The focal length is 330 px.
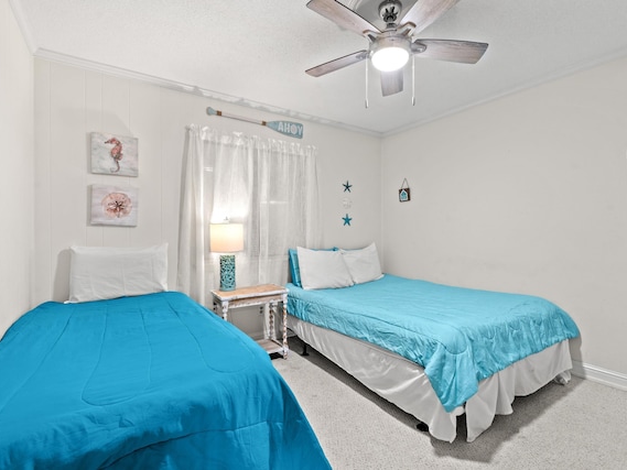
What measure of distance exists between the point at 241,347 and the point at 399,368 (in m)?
1.12

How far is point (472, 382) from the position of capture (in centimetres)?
176

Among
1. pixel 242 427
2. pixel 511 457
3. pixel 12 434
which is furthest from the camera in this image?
pixel 511 457

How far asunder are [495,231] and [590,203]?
78 centimetres

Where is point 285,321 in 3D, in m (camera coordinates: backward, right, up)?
(-3.05, -0.25, -0.81)

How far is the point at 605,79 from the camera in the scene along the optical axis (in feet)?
7.81

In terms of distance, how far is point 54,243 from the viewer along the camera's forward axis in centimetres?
254

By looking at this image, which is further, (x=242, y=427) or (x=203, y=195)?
(x=203, y=195)

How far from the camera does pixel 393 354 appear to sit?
2.12 metres

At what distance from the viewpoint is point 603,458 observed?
163cm

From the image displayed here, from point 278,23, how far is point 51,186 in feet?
6.72

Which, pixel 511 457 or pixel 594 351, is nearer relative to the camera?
pixel 511 457

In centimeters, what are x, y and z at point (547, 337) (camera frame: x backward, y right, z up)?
(-230, 170, -75)

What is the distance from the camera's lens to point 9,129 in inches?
75.9

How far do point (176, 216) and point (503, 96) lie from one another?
3.23 meters

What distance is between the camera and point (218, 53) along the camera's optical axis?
7.87 ft

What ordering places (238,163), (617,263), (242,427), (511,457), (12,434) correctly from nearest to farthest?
(12,434) < (242,427) < (511,457) < (617,263) < (238,163)

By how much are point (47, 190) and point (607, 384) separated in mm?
4464

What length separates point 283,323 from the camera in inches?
121

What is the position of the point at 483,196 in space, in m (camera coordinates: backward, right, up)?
(-3.20, 1.70, 0.39)

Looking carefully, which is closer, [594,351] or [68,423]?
[68,423]

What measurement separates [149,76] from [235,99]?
2.44 ft

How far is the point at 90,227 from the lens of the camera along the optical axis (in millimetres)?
2658
